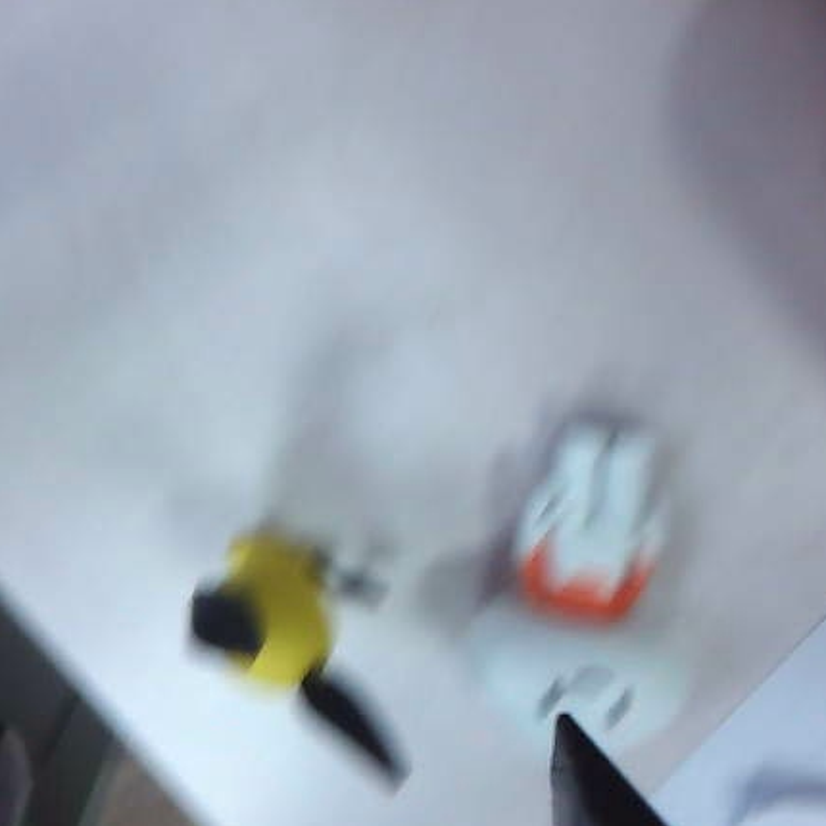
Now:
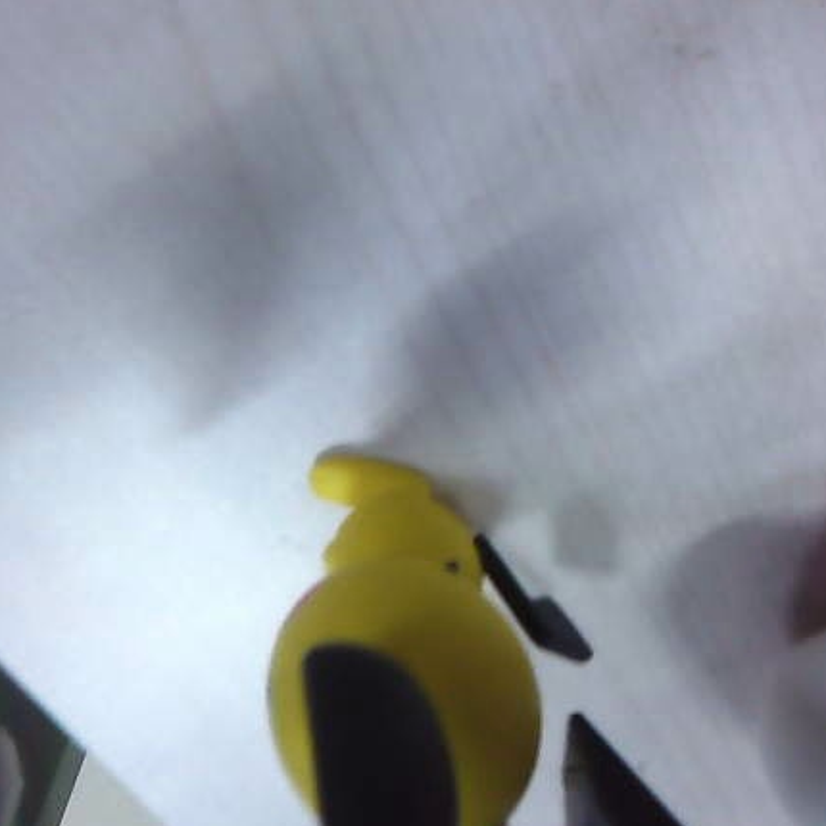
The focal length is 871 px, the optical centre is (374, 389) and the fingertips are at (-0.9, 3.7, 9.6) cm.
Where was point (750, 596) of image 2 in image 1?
[459, 588]
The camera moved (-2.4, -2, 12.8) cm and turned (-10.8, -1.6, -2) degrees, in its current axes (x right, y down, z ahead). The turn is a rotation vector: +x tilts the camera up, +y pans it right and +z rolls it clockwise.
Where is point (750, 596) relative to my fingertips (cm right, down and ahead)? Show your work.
Same point in image 1: (459, 588)
Lens distortion: small
Corrected for the turn = (459, 588) rotated by (10.8, 1.6, 2) degrees = (477, 424)
Disparity in x = 477 − 750 = -273 px
Pixels from centre = 477 − 374 = 103 px
Depth = (focal length × move right − pixels from centre × move ahead) ÷ disparity = (871 × (-2.4) − 103 × 12.8) ÷ (-273) = (-2090.4 − 1318.4) ÷ (-273) = -3408.8 ÷ (-273) = 12.5 cm
Right of the camera = (x − centre x) × depth ÷ focal length = (750 − 374) × 12.5 ÷ 871 = 5.4 cm
Down from the camera = (y − centre y) × depth ÷ focal length = (596 − 389) × 12.5 ÷ 871 = 3.0 cm
From the fingertips = (right, down, depth) − fingertips = (5.4, 3.0, 12.5) − (-0.9, 3.7, 9.6) = (6.3, -0.7, 2.9) cm
If I closed now, would that point be between the fingertips? no
